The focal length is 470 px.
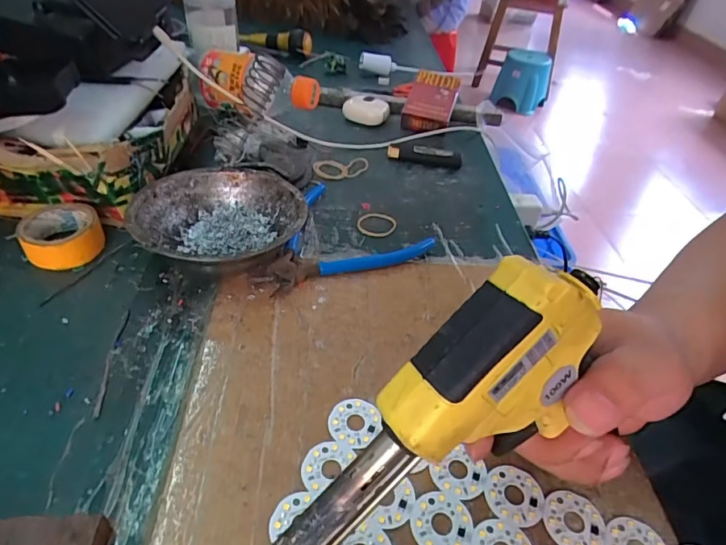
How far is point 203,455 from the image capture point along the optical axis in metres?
0.252

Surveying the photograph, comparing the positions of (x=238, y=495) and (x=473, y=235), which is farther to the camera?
(x=473, y=235)

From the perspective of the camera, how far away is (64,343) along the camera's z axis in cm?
30.2

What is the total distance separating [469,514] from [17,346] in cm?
29.0

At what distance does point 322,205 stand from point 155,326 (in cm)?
18.8

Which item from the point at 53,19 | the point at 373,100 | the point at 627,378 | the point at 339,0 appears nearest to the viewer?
the point at 627,378

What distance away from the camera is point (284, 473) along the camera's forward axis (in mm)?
248

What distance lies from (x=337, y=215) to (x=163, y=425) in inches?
9.18

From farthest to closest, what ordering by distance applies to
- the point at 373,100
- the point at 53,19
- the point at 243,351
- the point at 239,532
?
the point at 373,100, the point at 53,19, the point at 243,351, the point at 239,532

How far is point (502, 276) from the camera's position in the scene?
0.175m

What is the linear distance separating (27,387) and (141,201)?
0.148 metres

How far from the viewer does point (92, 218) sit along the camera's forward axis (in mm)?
363

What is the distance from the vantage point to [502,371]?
165 millimetres

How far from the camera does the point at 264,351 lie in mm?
306

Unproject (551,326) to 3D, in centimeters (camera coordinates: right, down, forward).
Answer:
(6.7, 1.9, 16.8)

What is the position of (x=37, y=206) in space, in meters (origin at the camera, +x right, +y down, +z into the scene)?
(-0.267, -0.054, 0.387)

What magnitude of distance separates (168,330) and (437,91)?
43.2 centimetres

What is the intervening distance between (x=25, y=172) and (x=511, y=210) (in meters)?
0.416

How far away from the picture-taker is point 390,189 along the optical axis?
0.474 m

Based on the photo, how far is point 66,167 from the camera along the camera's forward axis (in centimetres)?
35.2

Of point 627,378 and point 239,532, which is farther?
point 239,532

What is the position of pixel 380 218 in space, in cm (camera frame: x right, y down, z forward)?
(1.6, -4.9, 43.0)
